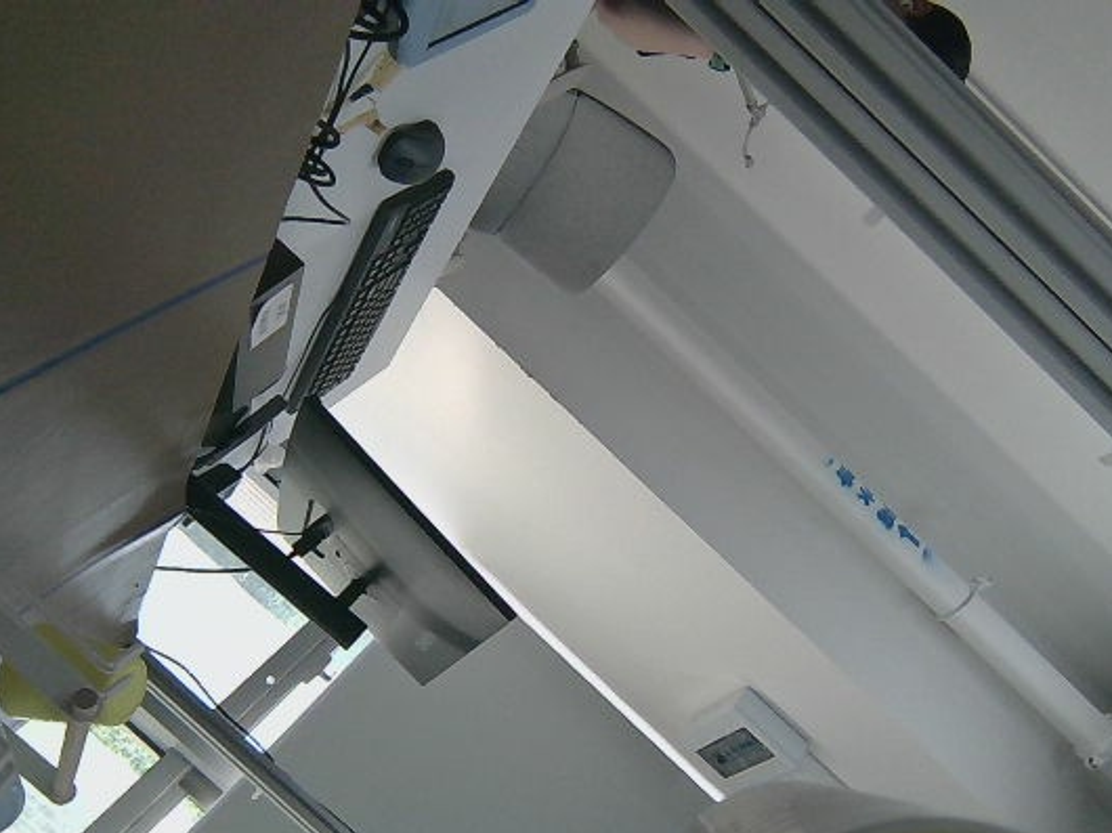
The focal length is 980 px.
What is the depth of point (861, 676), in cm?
245.7
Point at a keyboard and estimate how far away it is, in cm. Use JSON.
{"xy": [345, 330], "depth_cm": 134.6}
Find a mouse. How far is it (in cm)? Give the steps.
Pixel: (412, 152)
Endpoints: (410, 124), (410, 183)
Size in the image = 183 − 124 = 59 px
Real size ≈ 6.3 cm
Depth = focal length × real size ÷ size in the image = 980 × 6.3 ÷ 59 = 104.6 cm
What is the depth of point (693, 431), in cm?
255.3
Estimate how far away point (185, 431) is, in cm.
89.8
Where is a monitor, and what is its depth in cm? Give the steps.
Pixel: (429, 607)
Endpoints: (285, 453), (469, 651)
Size in the image = √((469 − 285)² + (651 − 453)²) = 270 px
Real size ≈ 31.4 cm
Depth = focal length × real size ÷ size in the image = 980 × 31.4 ÷ 270 = 114.0 cm
